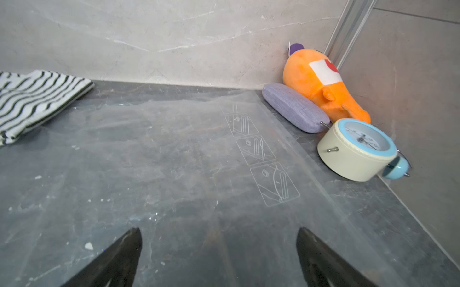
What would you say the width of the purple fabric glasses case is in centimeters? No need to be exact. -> ~6 centimeters
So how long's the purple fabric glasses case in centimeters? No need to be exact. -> ~15 centimeters
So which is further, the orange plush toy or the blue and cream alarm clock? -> the orange plush toy
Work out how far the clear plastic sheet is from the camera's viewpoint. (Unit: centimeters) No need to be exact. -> ~21 centimeters
